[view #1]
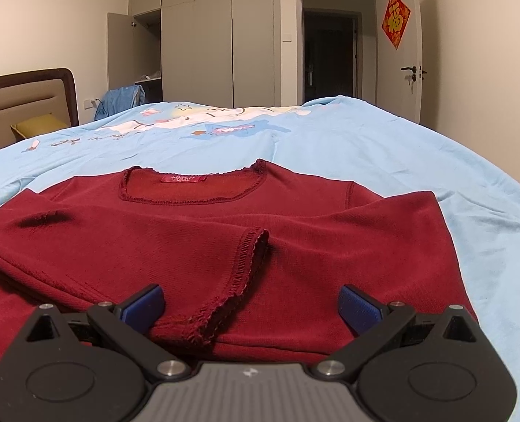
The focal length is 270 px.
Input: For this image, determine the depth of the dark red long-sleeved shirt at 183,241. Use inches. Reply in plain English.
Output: 6.7 in.
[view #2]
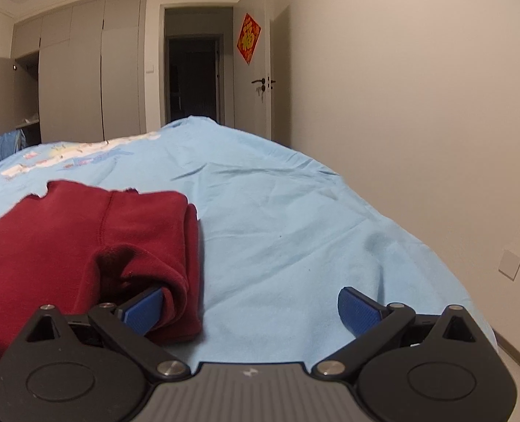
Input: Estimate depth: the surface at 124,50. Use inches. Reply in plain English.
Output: The camera is 92.3 in from the surface at 124,50.
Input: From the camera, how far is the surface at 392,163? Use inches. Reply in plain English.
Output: Close to 58.6 in.
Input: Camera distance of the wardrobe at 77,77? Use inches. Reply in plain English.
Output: The wardrobe at 77,77 sits about 88.7 in away.
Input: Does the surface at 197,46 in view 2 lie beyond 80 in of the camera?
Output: Yes
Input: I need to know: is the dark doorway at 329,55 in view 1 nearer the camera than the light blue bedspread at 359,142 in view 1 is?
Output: No
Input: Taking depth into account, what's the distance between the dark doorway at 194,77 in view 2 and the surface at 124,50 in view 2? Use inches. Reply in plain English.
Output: They're about 72.1 in apart.
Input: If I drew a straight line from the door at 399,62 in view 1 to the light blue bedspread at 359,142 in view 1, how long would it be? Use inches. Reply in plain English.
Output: About 80.3 in.
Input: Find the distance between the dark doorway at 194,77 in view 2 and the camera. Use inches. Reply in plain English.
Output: Depth: 160.4 in.
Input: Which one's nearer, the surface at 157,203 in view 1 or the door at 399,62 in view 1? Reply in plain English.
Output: Going with the surface at 157,203 in view 1.
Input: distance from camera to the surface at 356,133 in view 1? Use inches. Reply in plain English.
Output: I'd say 22.5 in.
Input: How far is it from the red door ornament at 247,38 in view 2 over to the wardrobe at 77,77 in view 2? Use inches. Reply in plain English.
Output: Roughly 75.5 in.
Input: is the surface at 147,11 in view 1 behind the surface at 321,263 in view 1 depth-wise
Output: Yes
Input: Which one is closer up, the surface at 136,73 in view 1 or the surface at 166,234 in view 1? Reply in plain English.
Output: the surface at 166,234 in view 1
